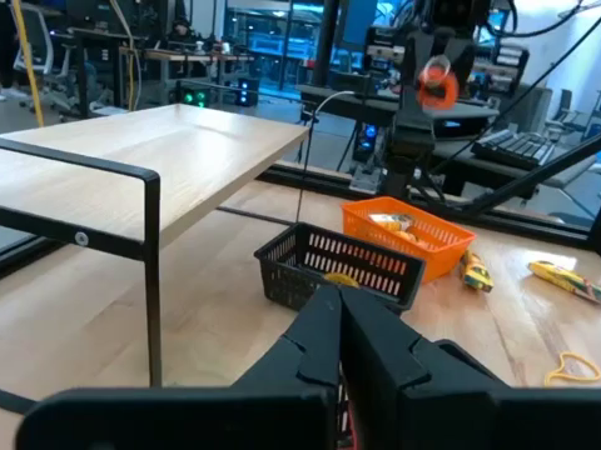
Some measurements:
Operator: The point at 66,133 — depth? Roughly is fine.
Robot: 14 inches
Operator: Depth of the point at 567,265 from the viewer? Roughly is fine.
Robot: 25 inches
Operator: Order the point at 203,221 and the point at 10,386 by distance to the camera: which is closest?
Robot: The point at 10,386
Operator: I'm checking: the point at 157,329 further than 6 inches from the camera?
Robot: Yes
